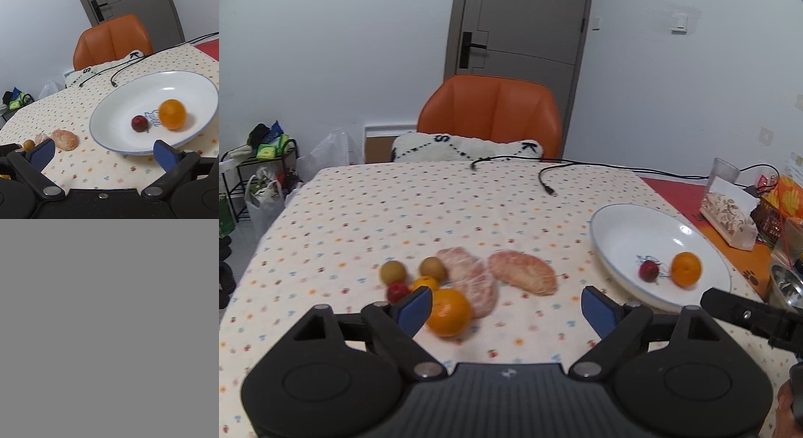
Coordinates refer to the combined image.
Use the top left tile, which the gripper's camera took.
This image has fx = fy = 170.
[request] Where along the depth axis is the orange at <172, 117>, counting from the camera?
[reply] 21.8 centimetres
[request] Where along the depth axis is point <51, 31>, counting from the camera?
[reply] 159.3 centimetres
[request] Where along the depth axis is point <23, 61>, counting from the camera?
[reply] 173.7 centimetres
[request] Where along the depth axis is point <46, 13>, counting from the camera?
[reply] 149.5 centimetres
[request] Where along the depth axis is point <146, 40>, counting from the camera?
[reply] 75.3 centimetres
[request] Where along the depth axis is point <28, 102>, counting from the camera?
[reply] 184.2 centimetres
